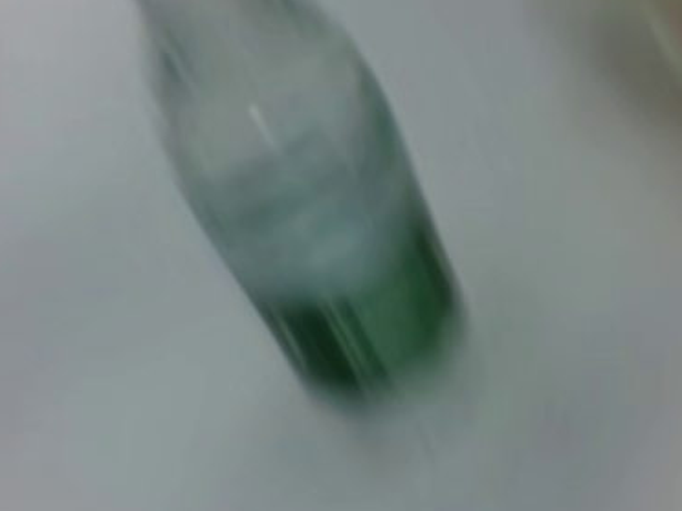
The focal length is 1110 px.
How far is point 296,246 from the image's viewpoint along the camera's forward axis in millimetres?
279

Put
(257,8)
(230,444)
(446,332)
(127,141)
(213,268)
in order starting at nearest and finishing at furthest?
(257,8) < (446,332) < (230,444) < (213,268) < (127,141)

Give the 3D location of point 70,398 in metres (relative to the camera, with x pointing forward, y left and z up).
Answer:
(0.405, 0.098, -0.052)

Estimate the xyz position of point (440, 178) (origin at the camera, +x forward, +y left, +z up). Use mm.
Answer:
(409, -37, 29)

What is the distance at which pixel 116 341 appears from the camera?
414 millimetres

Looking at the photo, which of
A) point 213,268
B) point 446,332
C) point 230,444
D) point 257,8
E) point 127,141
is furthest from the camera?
point 127,141

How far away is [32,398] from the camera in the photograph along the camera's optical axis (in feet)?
1.35

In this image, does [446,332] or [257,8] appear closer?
[257,8]

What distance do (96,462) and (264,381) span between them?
0.212 feet

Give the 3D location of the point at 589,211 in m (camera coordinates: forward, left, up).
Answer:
(0.379, -0.085, 0.015)

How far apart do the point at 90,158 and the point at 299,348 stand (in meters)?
0.20

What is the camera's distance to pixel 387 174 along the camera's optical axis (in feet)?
0.93

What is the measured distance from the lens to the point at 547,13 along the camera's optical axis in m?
0.44

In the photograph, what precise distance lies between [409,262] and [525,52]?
0.537ft

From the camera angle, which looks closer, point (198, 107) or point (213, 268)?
point (198, 107)

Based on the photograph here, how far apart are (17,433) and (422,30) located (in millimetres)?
224

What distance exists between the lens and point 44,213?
46.7 centimetres

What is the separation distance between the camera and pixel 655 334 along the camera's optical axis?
1.131 ft

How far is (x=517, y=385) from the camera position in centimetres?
35.0

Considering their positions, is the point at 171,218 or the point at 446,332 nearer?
the point at 446,332

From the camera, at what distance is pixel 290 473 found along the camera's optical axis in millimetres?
357

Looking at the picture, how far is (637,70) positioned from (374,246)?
17.0 centimetres

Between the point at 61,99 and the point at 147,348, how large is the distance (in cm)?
15.6
